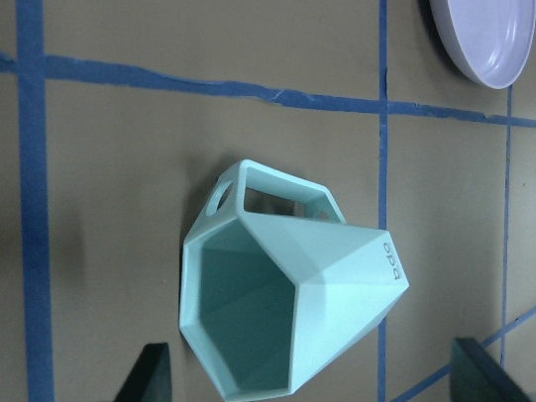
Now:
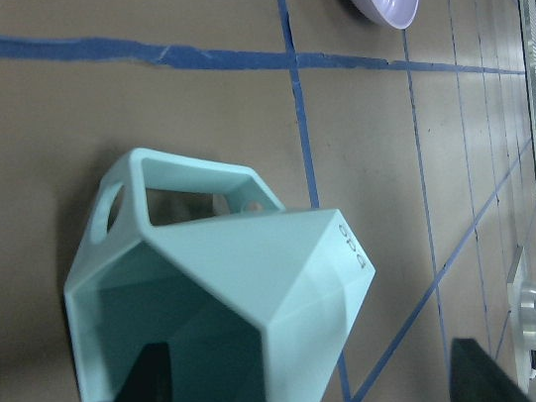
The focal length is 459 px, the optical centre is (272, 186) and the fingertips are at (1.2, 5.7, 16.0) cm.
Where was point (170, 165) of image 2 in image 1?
[266, 175]
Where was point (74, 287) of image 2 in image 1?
[190, 242]
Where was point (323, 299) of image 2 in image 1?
[350, 287]
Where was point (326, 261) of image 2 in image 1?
[362, 263]
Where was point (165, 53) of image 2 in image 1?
[279, 95]
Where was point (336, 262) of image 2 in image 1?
[371, 267]
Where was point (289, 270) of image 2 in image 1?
[329, 259]
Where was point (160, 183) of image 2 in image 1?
[257, 186]
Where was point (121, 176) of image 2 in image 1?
[232, 176]
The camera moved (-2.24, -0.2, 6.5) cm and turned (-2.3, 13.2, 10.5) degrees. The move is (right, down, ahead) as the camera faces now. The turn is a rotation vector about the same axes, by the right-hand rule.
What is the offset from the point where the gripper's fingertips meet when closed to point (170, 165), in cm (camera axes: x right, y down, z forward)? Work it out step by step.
In image 1: (266, 175)
Lens distortion: small
Corrected for the turn = (266, 175) rotated by (2.3, -13.2, -10.5) degrees = (155, 167)
Parallax in x = 155 - 170 = -15 px
Pixels from centre = 155 - 272 = -117 px
Depth = (focal length · move right - pixels from centre · move ahead) / parallax = (459 · (-2.24) - (-117) · 6.5) / (-15) = (-1028.16 - (-760.5)) / (-15) = -267.66 / (-15) = 17.8 cm
Right of the camera = (x - centre x) · depth / focal length = (170 - 272) · 17.8 / 459 = -4.0 cm
Down from the camera = (y - centre y) · depth / focal length = (165 - 186) · 17.8 / 459 = -0.8 cm
Offset = (right, down, depth) - fingertips = (-4.0, -0.8, 17.8) - (1.2, 5.7, 16.0) = (-5.2, -6.5, 1.8) cm
Between the fingers? no
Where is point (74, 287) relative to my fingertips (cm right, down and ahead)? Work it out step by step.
In image 1: (190, 242)
Lens distortion: small
Corrected for the turn = (190, 242) rotated by (2.3, -13.2, -10.5) degrees = (86, 252)
Parallax in y = 252 - 287 = -35 px
Pixels from centre = 252 - 186 = 66 px
Depth = (focal length · move down - pixels from centre · move ahead) / parallax = (459 · (-0.2) - 66 · 6.5) / (-35) = (-91.8 - 429) / (-35) = -520.8 / (-35) = 14.9 cm
Right of the camera = (x - centre x) · depth / focal length = (74 - 272) · 14.9 / 459 = -6.4 cm
Down from the camera = (y - centre y) · depth / focal length = (287 - 186) · 14.9 / 459 = 3.3 cm
Offset = (right, down, depth) - fingertips = (-6.4, 3.3, 14.9) - (1.2, 5.7, 16.0) = (-7.6, -2.4, -1.1) cm
Between the fingers? no
